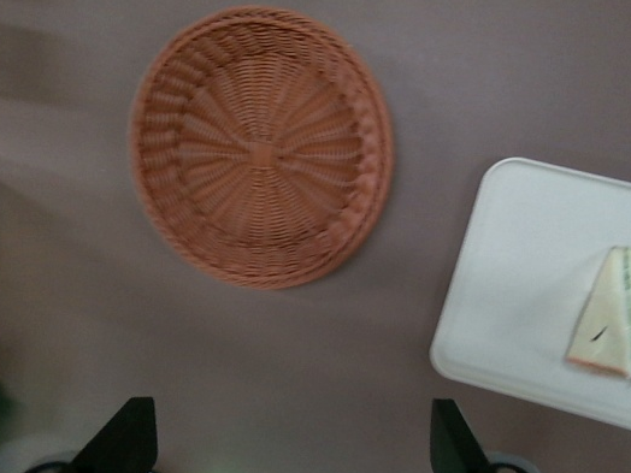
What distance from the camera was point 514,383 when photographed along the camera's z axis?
0.539 metres

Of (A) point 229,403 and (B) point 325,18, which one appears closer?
(B) point 325,18

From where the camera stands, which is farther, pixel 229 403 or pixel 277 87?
pixel 229 403

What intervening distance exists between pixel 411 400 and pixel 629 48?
0.451 meters

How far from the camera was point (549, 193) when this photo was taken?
495 mm

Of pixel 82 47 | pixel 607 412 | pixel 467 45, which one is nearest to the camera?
pixel 467 45

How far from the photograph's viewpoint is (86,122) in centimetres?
59.7

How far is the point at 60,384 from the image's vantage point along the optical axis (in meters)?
0.681

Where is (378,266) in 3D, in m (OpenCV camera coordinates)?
(0.075, 0.036, 0.550)

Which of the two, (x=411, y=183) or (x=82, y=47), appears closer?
(x=411, y=183)

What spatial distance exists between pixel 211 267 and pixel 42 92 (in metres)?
0.318

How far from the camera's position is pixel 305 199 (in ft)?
1.776

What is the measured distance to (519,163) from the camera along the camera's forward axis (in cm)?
49.6

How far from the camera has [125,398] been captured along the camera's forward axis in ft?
2.172

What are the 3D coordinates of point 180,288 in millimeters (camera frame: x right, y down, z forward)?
(-176, 68, 612)

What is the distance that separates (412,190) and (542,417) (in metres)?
0.314

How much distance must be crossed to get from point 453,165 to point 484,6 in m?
0.162

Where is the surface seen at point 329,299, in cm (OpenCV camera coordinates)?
(1.7, 7.7, 57.0)

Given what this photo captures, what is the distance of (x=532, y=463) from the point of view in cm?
55.3

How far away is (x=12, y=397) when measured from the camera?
704 mm

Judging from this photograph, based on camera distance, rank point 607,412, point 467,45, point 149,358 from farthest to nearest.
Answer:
point 149,358 > point 607,412 > point 467,45

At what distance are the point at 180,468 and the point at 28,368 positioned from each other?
267 mm

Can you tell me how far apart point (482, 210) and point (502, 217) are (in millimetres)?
24
